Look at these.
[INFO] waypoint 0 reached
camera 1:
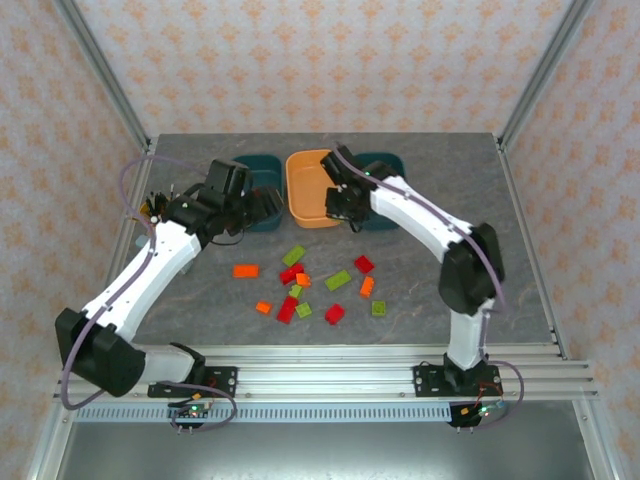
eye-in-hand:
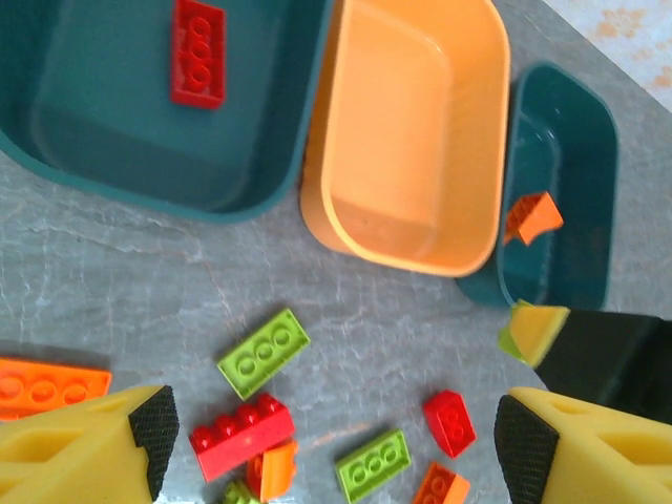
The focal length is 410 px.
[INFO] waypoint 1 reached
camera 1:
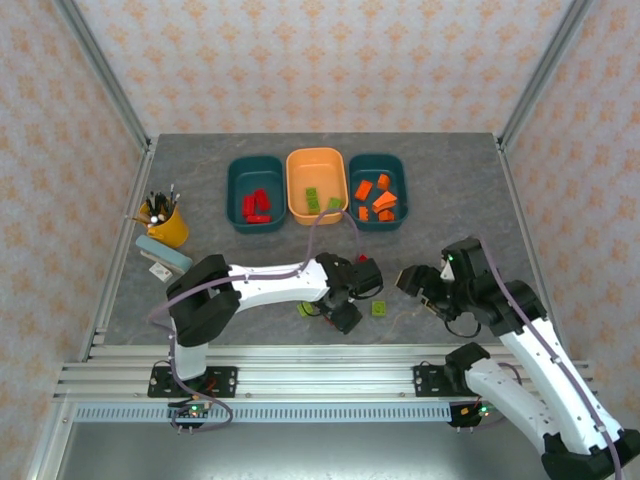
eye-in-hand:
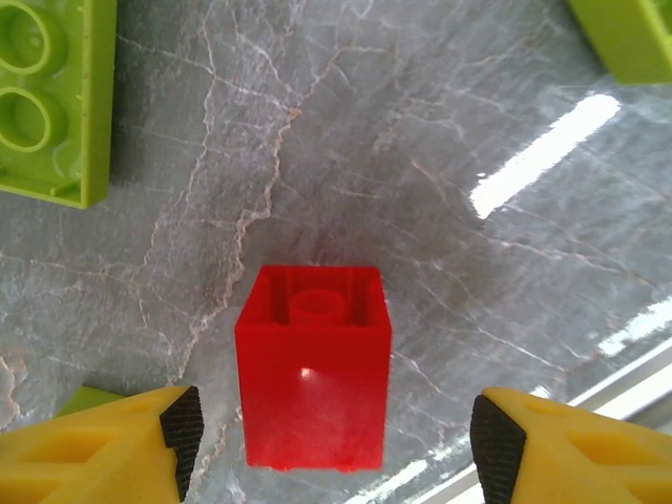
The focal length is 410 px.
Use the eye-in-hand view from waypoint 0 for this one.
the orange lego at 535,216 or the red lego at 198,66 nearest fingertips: red lego
